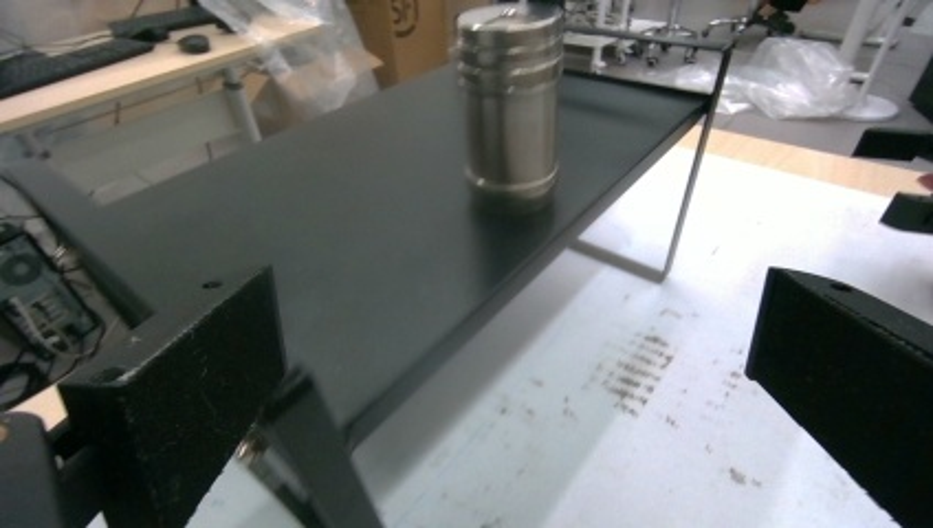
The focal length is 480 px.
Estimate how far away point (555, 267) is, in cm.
41.4
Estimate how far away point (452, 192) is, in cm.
23.4
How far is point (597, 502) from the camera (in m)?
0.26
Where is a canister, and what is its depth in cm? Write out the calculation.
Position in the image: (509, 104)
Edges: (464, 97), (556, 101)
Size in pixels = sqrt((556 - 464)^2 + (101 - 97)^2) = 92 px
Actual size: about 3.6 cm
Depth = focal length * actual size / size in pixels = 480 * 3.6 / 92 = 18.8 cm
